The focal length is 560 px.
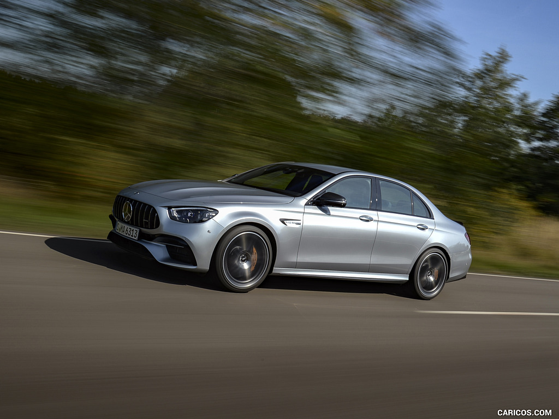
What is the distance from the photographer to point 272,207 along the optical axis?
6012mm

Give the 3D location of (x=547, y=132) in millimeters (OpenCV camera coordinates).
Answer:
(14117, -4064, 29578)

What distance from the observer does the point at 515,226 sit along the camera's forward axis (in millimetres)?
16781

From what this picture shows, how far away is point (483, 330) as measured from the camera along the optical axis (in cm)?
638

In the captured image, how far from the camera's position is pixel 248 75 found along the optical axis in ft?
40.8

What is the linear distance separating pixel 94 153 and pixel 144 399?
29.1 ft

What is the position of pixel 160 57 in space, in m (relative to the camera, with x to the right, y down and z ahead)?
(-2.54, -3.24, 11.98)

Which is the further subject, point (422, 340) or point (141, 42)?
point (141, 42)

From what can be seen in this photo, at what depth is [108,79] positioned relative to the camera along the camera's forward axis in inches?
464

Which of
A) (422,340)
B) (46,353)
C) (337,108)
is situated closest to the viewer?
(46,353)

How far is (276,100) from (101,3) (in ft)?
13.7

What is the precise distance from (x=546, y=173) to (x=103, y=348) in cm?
2728

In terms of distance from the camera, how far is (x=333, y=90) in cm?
1359

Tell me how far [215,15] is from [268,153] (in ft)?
10.5

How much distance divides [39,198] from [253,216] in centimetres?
654

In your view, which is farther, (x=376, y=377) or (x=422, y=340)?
(x=422, y=340)

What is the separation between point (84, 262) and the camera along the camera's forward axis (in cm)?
620

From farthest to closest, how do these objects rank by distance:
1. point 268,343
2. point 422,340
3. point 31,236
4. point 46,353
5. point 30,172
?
point 30,172 → point 31,236 → point 422,340 → point 268,343 → point 46,353

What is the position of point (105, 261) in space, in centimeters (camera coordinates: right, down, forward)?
(-197, 59, 635)

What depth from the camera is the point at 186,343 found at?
4301 mm

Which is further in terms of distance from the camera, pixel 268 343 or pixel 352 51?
pixel 352 51

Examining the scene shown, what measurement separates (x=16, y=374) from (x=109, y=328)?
41.0 inches

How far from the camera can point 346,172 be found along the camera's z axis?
22.9 ft
